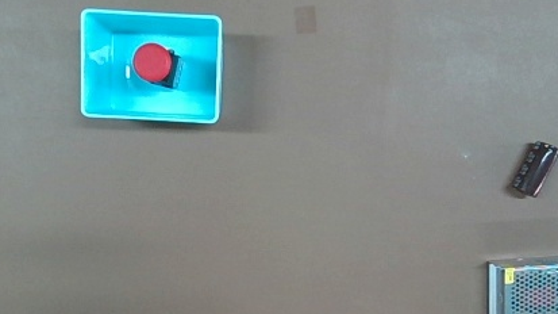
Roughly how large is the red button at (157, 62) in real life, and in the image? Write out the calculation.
Physical span ~ 3.9 cm
Endpoints: (133, 62), (172, 62)
Span in the image = 172 - 133 = 39 px
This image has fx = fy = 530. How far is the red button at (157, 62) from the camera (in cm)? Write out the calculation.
Distance = focal length * physical span / span in the image = 530 * 3.9 / 39 = 53.0 cm
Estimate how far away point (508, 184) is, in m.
0.627
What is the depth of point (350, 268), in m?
0.641
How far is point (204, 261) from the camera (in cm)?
63.8
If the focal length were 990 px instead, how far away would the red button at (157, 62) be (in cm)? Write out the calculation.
Distance = focal length * physical span / span in the image = 990 * 3.9 / 39 = 99.0 cm
